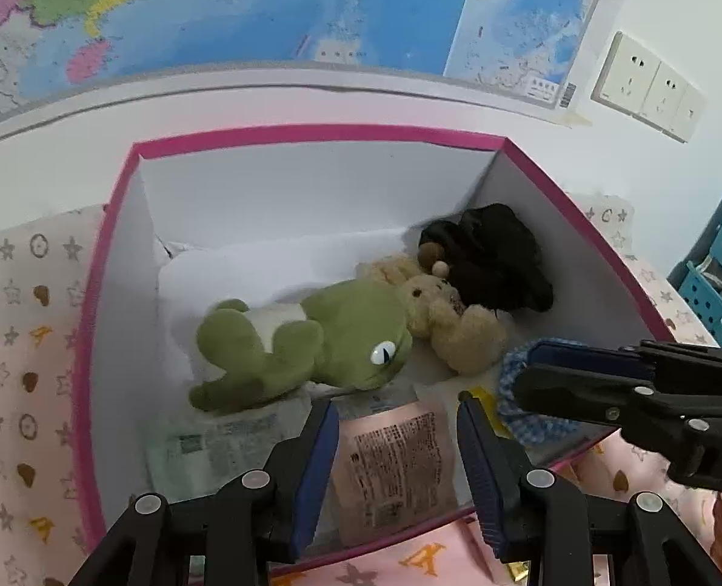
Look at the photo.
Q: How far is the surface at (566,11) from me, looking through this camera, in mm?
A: 220 mm
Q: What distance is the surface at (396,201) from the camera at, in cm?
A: 30.7 cm
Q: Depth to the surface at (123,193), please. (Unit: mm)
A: 177 mm
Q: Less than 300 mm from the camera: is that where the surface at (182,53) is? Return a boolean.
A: true
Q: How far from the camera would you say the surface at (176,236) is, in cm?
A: 26.3 cm
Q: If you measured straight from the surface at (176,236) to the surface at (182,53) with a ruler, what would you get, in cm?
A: 13.8 cm
